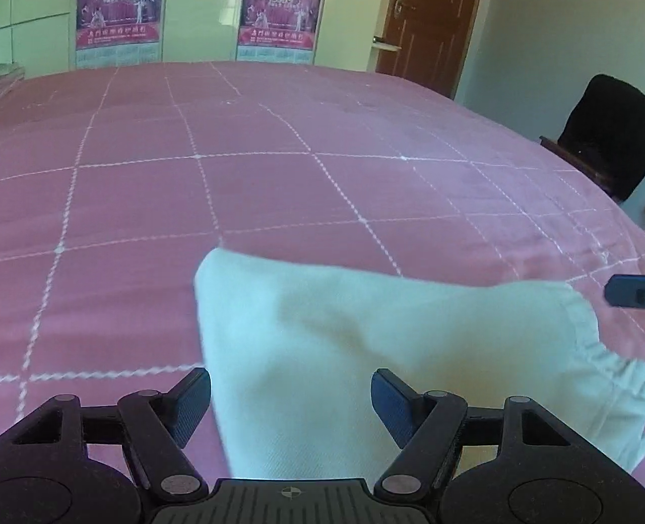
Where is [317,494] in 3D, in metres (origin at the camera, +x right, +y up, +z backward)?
(0.000, -0.041, -0.058)

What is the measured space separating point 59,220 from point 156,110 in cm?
34.2

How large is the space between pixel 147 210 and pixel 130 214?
0.017 meters

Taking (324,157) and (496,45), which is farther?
(496,45)

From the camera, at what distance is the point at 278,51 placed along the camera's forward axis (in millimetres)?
1690

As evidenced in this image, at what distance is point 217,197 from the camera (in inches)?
14.40

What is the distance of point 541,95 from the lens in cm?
225.5

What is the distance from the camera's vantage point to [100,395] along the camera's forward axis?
178 millimetres

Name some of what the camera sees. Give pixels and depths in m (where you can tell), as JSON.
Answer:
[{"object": "black chair", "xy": [608, 129]}, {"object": "brown door", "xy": [432, 8], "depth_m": 2.213}, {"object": "pink checked bedspread", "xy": [140, 188], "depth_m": 0.354}]

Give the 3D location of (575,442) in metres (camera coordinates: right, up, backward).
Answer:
(0.061, -0.040, -0.066)

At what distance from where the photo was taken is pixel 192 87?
2.272 ft

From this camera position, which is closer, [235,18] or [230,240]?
[230,240]

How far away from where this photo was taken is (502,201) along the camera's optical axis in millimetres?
527

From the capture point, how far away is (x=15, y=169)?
0.345 meters

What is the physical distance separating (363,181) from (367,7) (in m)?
1.773

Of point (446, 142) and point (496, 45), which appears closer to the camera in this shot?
point (446, 142)

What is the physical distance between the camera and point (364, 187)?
0.450 meters

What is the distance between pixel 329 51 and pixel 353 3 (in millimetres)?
312
